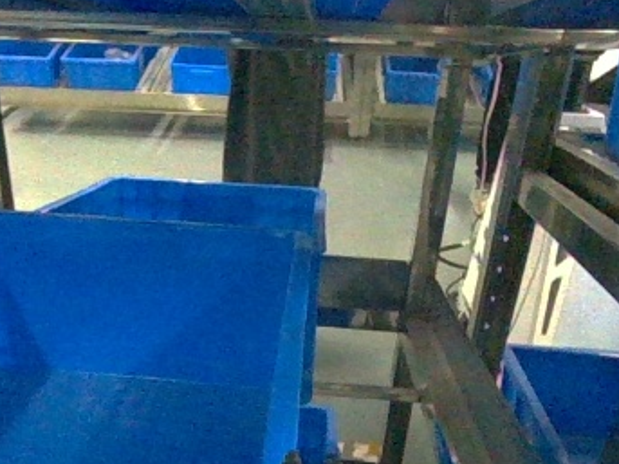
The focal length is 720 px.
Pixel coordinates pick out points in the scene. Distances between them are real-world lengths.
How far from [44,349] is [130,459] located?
0.578 ft

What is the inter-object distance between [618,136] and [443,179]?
0.226 metres

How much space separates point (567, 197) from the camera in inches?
34.84

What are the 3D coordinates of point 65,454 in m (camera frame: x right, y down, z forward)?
(-0.203, 0.184, 0.572)

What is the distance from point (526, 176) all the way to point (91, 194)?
58.3cm

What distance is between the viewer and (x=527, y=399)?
3.530 ft

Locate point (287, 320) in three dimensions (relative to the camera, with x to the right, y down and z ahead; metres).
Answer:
(-0.014, 0.056, 0.455)

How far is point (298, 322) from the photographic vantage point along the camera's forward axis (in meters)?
0.451

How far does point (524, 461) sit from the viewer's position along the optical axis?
2.056 feet

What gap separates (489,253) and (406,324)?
0.157m

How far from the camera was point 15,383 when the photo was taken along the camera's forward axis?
2.168 feet

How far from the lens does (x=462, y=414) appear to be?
708mm

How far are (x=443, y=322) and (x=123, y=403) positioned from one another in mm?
433

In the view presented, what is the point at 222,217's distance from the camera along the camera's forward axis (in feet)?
3.563

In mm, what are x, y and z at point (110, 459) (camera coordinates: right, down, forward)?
(-164, 188, 570)

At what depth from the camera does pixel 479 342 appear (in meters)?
1.026

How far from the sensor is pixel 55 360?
0.688 m
